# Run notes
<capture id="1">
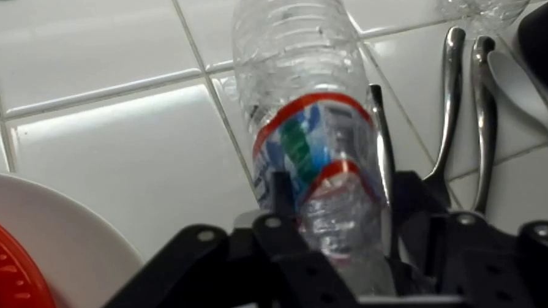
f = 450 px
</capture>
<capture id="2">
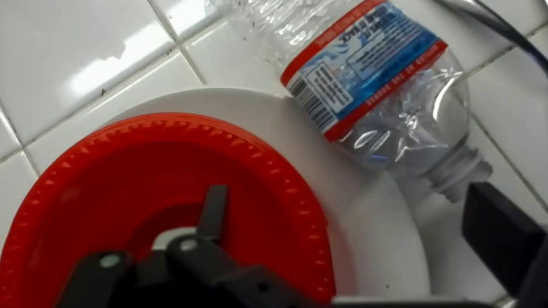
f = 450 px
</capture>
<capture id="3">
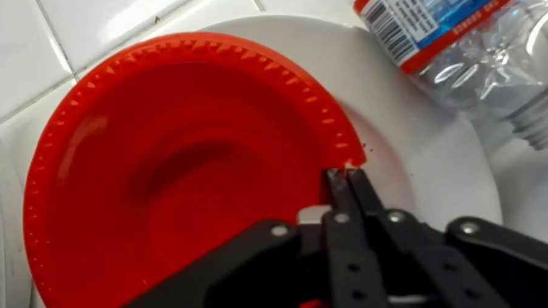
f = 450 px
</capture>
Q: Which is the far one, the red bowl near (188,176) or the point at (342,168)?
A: Looks like the red bowl near (188,176).
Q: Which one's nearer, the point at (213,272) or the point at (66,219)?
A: Looks like the point at (213,272).
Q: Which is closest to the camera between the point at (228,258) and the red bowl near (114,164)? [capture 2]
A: That's the point at (228,258).
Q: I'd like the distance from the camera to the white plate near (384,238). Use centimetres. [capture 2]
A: Approximately 22.3 centimeters.
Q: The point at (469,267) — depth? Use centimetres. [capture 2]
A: 23.0 centimeters from the camera.
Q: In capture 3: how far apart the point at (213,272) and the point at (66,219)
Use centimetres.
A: It comes to 12.4 centimeters.
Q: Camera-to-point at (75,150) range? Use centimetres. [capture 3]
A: Around 19.6 centimeters.
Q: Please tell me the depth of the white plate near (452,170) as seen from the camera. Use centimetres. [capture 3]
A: Looks like 20.7 centimeters.
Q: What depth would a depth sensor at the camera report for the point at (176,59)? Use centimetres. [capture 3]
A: Looks like 18.8 centimeters.
